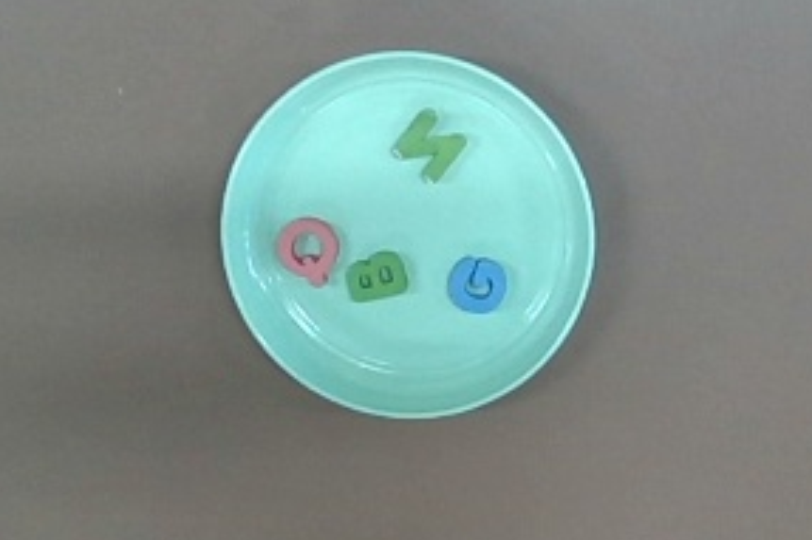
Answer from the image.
Input: Does the green plate measure less than 20 inches from side to side?
Output: yep
